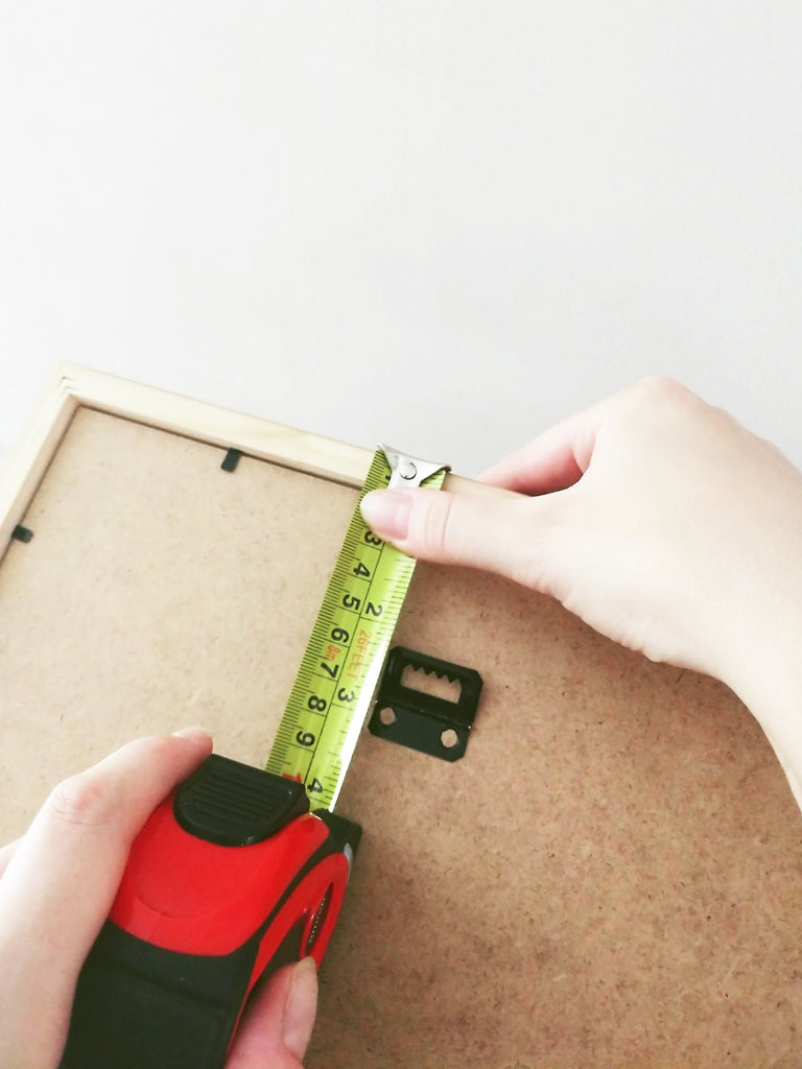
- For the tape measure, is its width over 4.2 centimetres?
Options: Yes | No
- No
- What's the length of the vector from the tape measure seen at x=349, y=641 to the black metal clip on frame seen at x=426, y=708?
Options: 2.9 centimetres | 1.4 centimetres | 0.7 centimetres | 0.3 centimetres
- 2.9 centimetres
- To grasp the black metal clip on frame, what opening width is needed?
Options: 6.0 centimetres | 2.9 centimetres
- 2.9 centimetres
